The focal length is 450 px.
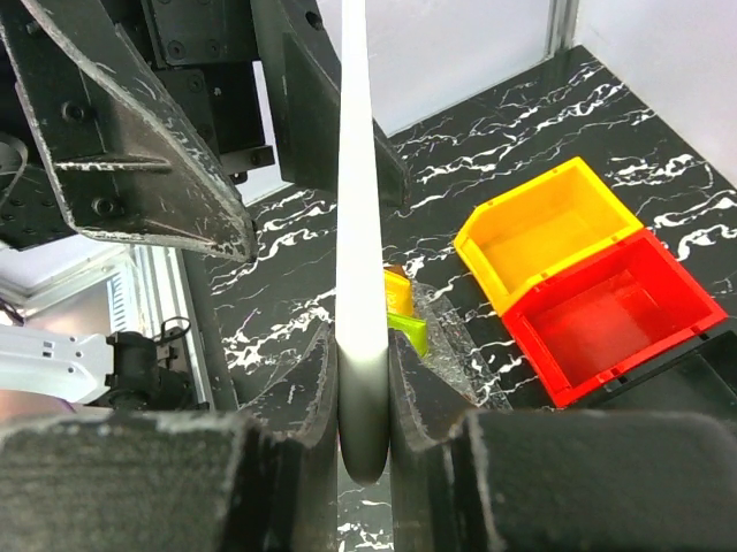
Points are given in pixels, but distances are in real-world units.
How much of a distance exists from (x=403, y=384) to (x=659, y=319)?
536 mm

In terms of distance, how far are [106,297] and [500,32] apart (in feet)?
2.502

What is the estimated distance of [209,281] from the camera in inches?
27.63

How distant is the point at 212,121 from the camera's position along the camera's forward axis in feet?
0.632

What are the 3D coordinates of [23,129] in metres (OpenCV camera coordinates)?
(-0.173, -0.075, 0.220)

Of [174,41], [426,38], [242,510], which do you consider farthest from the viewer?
[426,38]

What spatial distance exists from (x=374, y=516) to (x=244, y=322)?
0.316 meters

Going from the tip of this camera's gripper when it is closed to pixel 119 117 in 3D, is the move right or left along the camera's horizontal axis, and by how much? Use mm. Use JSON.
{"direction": "left", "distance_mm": 73}

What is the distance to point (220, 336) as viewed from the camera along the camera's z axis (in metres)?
0.655

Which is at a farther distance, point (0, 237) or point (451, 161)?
point (451, 161)

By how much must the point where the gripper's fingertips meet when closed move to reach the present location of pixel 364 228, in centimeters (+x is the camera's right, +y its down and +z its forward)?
(-0.1, -3.4, -2.7)

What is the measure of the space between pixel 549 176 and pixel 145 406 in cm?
55.8

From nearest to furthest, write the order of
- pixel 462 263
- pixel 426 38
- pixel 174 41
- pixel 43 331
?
pixel 174 41 < pixel 43 331 < pixel 462 263 < pixel 426 38

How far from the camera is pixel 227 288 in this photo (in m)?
0.687

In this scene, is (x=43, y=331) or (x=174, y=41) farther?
(x=43, y=331)

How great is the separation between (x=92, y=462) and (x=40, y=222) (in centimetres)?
27.9

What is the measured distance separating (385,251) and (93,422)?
618 mm

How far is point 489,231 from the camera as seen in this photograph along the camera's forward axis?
23.24 inches

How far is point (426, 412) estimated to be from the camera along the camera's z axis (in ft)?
0.261

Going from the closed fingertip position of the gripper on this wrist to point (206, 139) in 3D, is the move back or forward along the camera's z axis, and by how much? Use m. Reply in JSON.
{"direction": "forward", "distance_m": 0.029}

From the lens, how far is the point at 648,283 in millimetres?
520

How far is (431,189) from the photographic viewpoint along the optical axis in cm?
67.5

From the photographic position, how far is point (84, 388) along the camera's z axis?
46.6cm

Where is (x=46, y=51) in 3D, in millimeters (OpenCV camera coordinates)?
(-96, -68, 132)

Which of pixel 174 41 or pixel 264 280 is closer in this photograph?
pixel 174 41

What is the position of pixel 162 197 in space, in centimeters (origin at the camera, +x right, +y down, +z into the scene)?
(-6.2, -2.5, 13.2)

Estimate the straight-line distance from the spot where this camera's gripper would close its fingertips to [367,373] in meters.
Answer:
0.036
